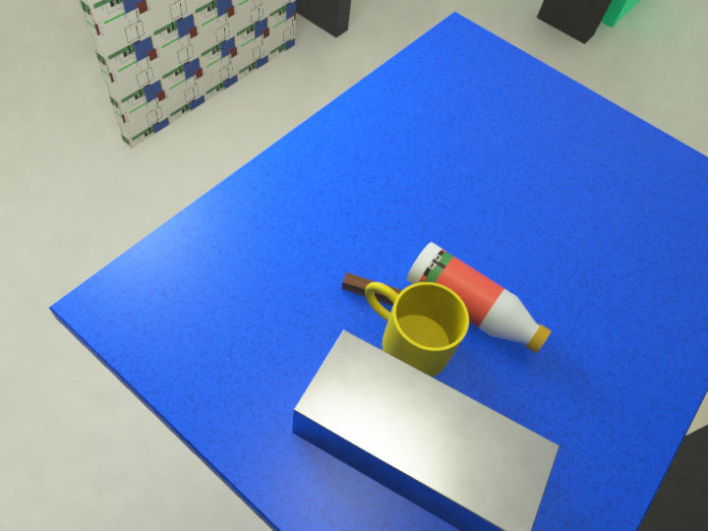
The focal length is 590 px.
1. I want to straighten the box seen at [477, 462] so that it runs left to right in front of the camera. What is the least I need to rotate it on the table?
28 deg
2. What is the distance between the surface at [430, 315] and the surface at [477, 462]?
184 mm
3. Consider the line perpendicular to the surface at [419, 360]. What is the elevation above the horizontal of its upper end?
0 deg
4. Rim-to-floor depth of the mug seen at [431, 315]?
67 mm
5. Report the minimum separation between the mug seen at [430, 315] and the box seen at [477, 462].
18 mm
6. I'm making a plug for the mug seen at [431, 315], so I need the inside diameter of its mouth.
71 mm
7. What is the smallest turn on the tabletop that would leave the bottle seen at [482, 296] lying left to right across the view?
36 deg
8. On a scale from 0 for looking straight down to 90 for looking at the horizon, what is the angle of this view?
33 deg
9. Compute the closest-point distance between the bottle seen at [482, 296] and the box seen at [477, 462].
101 mm
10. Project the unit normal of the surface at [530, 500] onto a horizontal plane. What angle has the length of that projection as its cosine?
90 deg
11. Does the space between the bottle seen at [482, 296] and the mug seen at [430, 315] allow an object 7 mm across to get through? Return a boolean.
True
